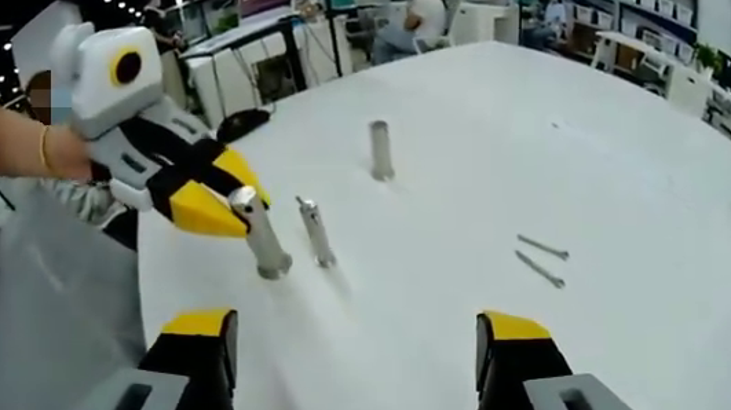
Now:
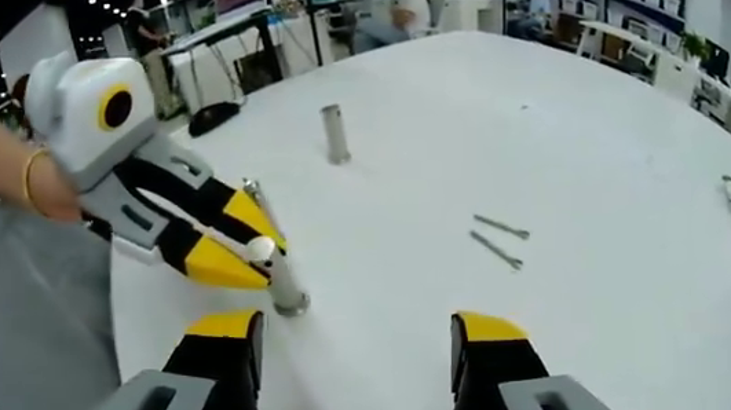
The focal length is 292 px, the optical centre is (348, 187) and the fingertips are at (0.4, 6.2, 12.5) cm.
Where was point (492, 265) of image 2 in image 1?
[536, 284]
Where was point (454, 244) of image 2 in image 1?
[499, 263]
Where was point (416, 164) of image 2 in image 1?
[459, 183]
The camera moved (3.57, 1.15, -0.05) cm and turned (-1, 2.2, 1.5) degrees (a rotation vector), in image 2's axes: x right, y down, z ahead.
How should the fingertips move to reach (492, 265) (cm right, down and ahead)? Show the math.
In image 1: (536, 284)
Lens distortion: too large to triangulate
Estimated depth: about 19.5 cm
Right of the camera: about 10.8 cm
Down from the camera: about 5.9 cm
From the fingertips = (right, down, depth) - fingertips = (10.8, 5.9, 19.5) - (0.4, 6.2, 12.5) = (10.4, -0.3, 7.0) cm
Between the fingers? no
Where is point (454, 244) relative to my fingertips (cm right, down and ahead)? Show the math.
In image 1: (499, 263)
Lens distortion: too large to triangulate
Estimated depth: about 21.7 cm
Right of the camera: about 8.4 cm
Down from the camera: about 4.5 cm
From the fingertips = (right, down, depth) - fingertips = (8.4, 4.5, 21.7) - (0.4, 6.2, 12.5) = (8.0, -1.7, 9.2) cm
Between the fingers? no
